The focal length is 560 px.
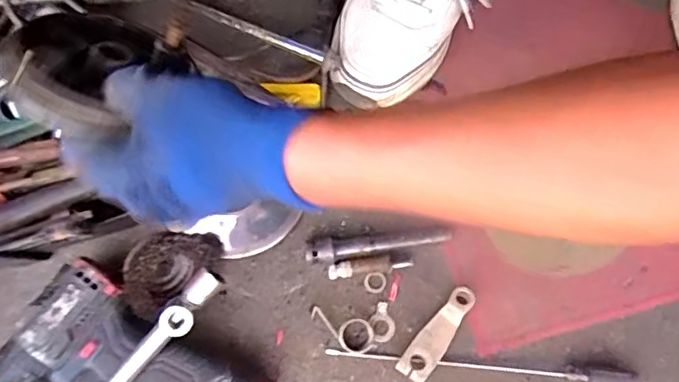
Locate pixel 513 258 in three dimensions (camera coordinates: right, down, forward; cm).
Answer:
(15.1, 5.9, 48.7)

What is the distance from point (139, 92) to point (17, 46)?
3.46 inches

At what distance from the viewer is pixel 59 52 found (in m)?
0.34

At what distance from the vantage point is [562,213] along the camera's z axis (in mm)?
225

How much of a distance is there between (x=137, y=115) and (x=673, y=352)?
17.86 inches

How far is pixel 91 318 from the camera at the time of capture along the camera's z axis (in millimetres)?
427

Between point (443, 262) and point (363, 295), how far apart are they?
0.246 ft

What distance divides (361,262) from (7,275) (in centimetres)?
30.0

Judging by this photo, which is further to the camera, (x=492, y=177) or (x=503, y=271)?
(x=503, y=271)

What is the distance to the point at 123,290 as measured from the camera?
0.44m

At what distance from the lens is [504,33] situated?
59.3cm

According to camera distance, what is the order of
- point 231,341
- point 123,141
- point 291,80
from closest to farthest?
point 123,141, point 231,341, point 291,80

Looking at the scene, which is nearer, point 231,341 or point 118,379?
point 118,379

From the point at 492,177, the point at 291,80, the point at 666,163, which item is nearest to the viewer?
the point at 666,163

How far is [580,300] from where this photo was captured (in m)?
0.48

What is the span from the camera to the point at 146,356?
41.2 centimetres

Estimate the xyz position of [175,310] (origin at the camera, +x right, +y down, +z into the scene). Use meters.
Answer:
(-0.119, 0.087, 0.409)

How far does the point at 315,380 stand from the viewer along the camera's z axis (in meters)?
0.46

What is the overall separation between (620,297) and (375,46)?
11.85 inches

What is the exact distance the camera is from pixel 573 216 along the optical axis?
224 mm

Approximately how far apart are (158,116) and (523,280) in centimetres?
33.5

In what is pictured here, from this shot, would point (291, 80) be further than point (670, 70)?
Yes

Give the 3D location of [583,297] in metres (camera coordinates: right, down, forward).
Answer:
(0.207, 0.091, 0.476)
